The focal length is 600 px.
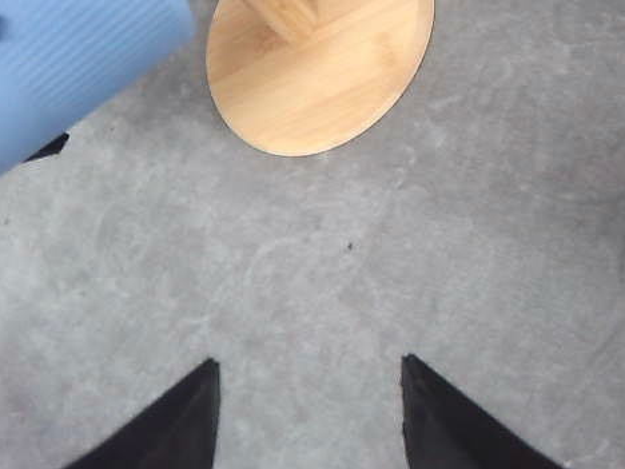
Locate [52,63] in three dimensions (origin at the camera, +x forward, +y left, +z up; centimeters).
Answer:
(19.6, 8.4, 5.6)

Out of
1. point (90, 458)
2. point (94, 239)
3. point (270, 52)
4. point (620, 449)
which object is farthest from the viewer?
point (94, 239)

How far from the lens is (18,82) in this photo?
19.7 centimetres

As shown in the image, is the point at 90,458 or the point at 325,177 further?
the point at 325,177

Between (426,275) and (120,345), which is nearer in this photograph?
(426,275)

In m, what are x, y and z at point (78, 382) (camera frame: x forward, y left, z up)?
(0.409, 0.158, -0.100)

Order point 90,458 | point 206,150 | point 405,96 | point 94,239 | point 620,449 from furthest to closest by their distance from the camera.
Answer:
point 94,239 → point 206,150 → point 405,96 → point 620,449 → point 90,458

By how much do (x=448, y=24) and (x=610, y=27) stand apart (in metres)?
0.08

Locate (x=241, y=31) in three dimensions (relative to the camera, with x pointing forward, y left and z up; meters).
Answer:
(0.379, 0.045, 0.127)

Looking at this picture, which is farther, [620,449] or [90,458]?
[620,449]

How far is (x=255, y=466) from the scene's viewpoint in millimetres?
333

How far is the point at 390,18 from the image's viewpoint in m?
0.33

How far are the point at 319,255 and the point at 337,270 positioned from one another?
14 mm

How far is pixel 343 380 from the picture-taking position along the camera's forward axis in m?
0.32

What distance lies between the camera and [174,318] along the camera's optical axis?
38.0 cm

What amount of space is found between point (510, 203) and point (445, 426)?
21.9 centimetres

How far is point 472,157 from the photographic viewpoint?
30.8cm

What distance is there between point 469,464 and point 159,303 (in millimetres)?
328

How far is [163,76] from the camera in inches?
16.80

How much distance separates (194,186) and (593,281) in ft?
0.80

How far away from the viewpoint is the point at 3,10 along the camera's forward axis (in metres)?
0.19

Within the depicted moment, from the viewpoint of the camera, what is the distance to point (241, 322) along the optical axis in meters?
0.36

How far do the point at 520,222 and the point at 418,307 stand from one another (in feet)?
0.21
